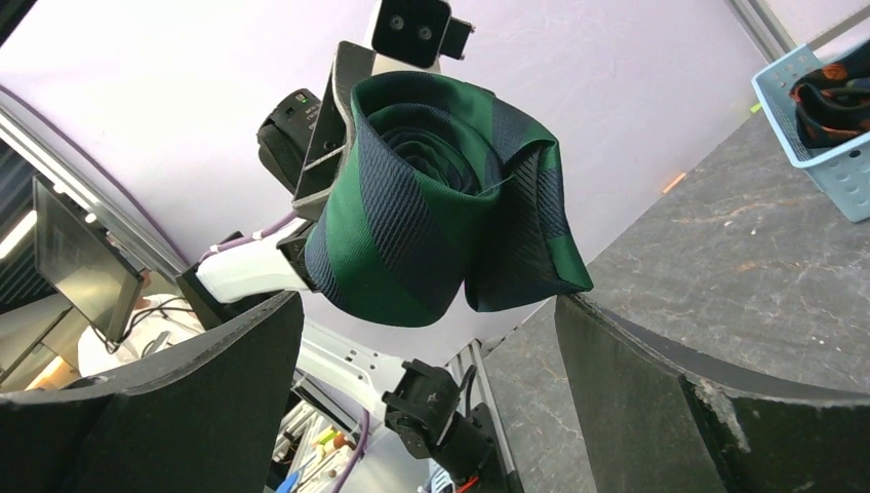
**If a spotlight crossed the photo starting at the right edge, would it light the blue basket at pixel (835, 166) before or after lighting the centre?
[1] before
[2] after**
[1]

**After turning this image 90 degrees to the right, is the blue basket at pixel (835, 166) in the top or bottom half?
[1] bottom
[2] top**
[1]

